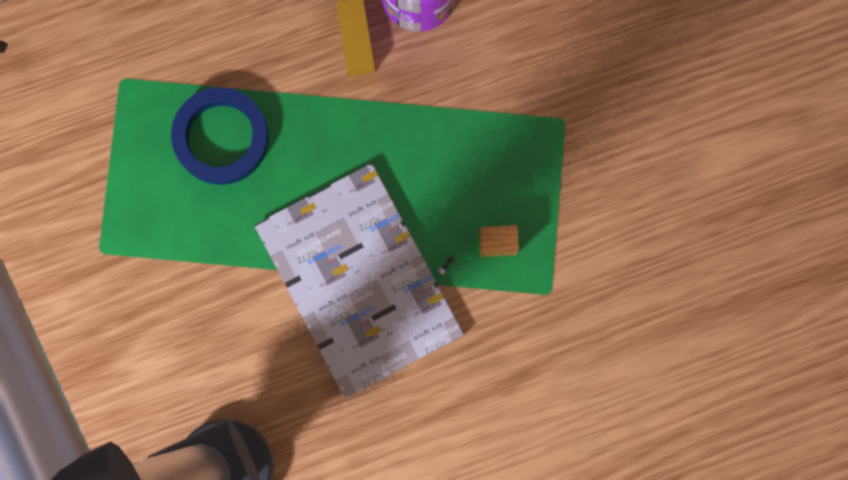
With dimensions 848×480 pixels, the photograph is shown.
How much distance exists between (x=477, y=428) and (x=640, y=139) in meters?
0.379

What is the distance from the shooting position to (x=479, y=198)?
1.565m

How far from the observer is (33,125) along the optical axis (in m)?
1.576

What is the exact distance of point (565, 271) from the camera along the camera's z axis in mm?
1556

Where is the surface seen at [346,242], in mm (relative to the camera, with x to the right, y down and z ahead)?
(-87, 3, 1542)

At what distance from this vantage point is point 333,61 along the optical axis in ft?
5.201

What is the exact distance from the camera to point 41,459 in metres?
0.819

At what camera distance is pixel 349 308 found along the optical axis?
1.533m

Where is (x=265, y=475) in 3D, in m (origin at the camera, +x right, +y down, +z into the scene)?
(-0.173, 0.257, 1.494)

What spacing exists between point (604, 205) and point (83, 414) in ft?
2.080

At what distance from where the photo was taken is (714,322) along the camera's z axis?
1.549 meters

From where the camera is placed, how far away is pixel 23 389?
0.838 metres

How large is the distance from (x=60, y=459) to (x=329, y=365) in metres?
0.713

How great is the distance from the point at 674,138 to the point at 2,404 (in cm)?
94.6
